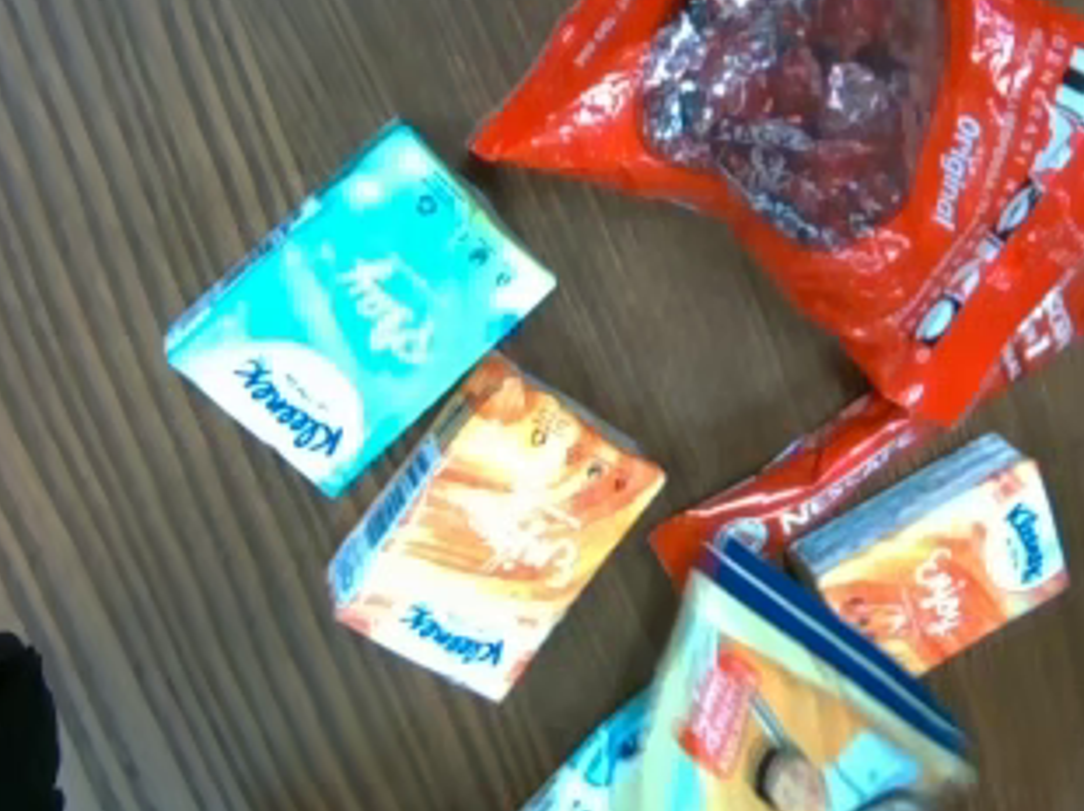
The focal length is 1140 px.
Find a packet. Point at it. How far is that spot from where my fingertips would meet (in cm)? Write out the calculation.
Where the fingertips would meet: pixel (607, 697), depth ≈ 9.5 cm
Packet: pixel (501, 515), depth ≈ 27.6 cm
Forward = object depth − fingertip depth = 27.6 − 9.5 = 18.1 cm
Right of the fingertips ≈ -2.7 cm
Down from the fingertips ≈ 2.0 cm
Total distance = √(forward² + right² + down²) = √(18.1² + (-2.7)² + 2.0²) = 18.4 cm
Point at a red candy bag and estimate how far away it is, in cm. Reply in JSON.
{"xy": [813, 85], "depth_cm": 26.4}
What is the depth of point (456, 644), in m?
0.280
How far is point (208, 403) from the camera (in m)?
0.276
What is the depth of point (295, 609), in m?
0.296
